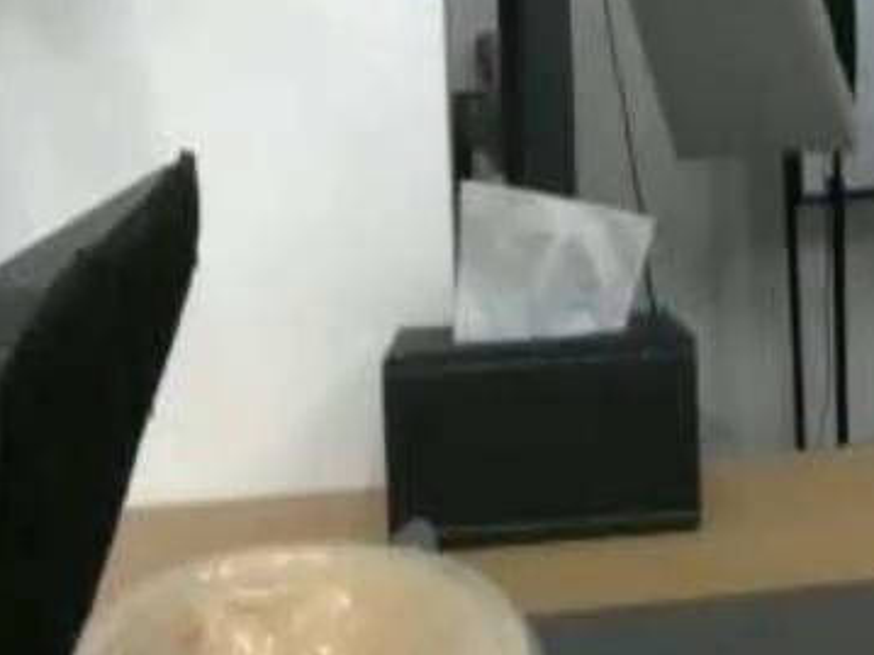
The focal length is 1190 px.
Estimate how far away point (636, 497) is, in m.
0.745
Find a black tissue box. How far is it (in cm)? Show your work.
Location: (539, 439)
Endpoints: (384, 440), (698, 422)
Apparent size = sqrt((698 - 384)**2 + (440 - 422)**2) = 315 px
Actual size ~ 19.6 cm
Distance = focal length * actual size / apparent size = 1190 * 19.6 / 315 = 74.0 cm
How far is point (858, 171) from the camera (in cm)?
291.8
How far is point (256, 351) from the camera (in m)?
0.905
